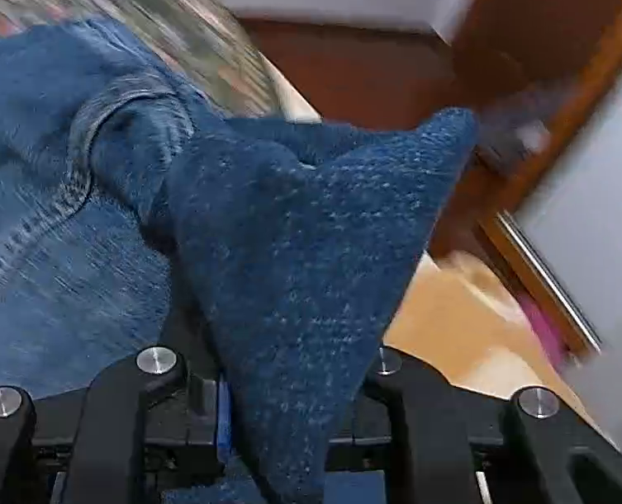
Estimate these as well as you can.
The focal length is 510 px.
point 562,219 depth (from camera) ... 45.7 inches
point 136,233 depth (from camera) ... 4.7 inches
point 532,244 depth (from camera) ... 49.3 inches
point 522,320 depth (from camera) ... 17.7 inches
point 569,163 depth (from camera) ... 43.6 inches
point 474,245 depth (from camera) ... 52.7 inches
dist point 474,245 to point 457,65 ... 40.4 inches
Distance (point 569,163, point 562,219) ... 5.5 inches
